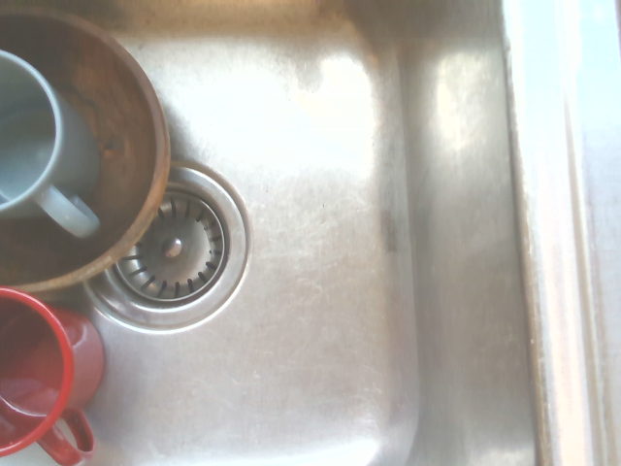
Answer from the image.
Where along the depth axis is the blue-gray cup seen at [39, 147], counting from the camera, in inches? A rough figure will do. 15in
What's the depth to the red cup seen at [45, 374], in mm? 392mm
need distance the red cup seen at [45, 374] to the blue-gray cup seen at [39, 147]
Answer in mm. 149mm
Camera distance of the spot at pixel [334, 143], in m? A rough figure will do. 0.40m
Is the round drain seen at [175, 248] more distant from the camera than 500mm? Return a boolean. false
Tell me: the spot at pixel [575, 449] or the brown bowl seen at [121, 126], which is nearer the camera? the spot at pixel [575, 449]
